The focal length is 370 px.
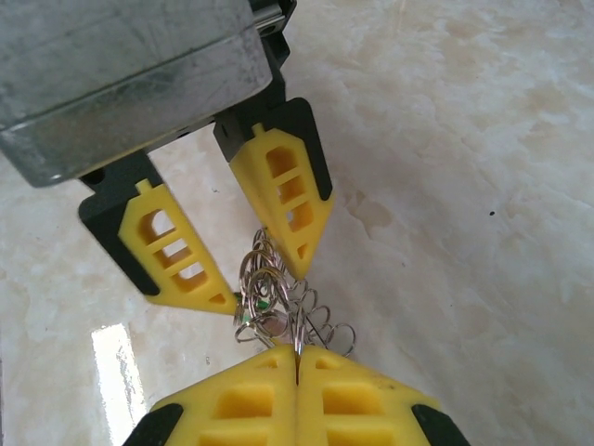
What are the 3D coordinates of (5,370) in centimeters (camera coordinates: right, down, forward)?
(-19.0, 9.3, 23.6)

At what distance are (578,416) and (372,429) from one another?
226mm

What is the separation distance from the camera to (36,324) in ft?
0.82

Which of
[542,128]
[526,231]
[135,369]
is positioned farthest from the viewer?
[542,128]

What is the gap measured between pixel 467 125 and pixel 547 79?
112 mm

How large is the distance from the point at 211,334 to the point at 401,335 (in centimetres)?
12.5

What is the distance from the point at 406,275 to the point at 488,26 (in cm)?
33.4

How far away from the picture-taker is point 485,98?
35.0cm

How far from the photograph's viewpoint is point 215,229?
0.939 ft

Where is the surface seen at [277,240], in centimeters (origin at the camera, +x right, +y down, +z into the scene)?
(-0.8, 0.5, 14.6)

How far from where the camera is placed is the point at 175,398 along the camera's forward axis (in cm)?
6.7

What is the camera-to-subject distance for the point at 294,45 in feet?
1.34

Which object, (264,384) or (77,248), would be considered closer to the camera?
(264,384)

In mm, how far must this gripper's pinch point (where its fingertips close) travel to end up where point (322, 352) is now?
12

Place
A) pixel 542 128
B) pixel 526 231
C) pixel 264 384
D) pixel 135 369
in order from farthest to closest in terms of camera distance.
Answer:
pixel 542 128 > pixel 526 231 > pixel 135 369 > pixel 264 384

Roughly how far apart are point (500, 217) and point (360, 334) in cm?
14.5

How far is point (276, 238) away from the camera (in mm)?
147

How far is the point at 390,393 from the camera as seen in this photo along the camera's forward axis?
0.07 m

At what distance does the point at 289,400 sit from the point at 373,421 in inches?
0.60

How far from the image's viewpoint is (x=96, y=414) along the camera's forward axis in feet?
0.72

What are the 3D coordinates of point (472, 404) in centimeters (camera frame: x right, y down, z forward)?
(10.4, 10.5, 21.4)

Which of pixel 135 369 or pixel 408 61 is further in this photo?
pixel 408 61

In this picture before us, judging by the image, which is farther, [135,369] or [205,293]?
[135,369]

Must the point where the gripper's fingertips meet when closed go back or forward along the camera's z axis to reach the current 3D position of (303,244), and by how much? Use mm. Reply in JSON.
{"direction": "forward", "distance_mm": 52}

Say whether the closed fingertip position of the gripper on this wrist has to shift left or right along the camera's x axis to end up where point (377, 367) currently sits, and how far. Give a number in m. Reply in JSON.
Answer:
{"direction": "right", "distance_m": 0.049}

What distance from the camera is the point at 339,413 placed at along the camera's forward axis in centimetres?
7.2

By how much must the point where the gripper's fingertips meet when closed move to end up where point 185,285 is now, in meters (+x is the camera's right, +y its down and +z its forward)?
(-0.042, -0.014, 0.040)
